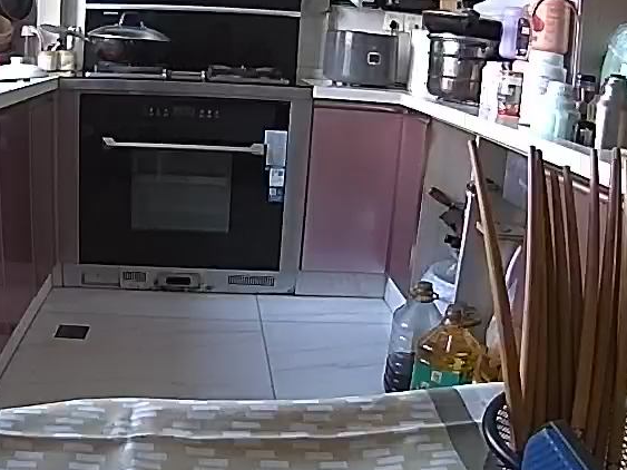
[request] How wide is the oven at x=184, y=177 from the gripper's point of view?
[reply] 0.85 m
[request] What depth does the camera see the oven at x=184, y=177 at?
[reply] 2.46 m
